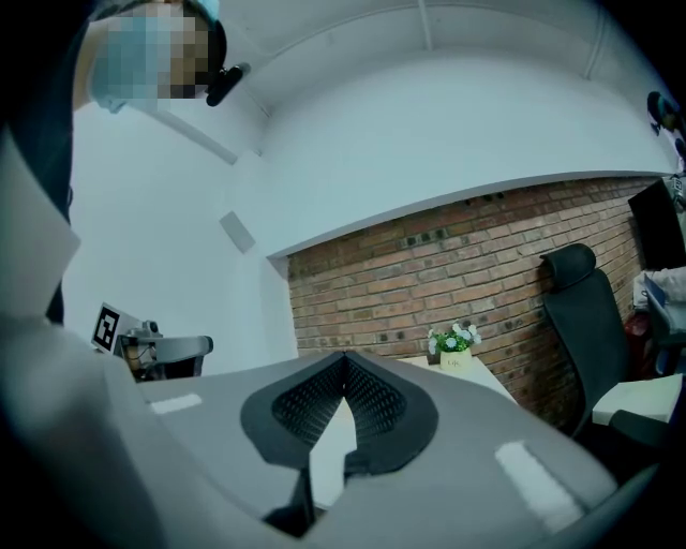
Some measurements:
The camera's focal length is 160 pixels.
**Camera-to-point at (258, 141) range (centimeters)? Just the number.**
108.0

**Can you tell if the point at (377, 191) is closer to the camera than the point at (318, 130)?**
Yes.

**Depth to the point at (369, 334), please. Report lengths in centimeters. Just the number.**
73.4

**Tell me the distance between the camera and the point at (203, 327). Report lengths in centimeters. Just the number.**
56.4

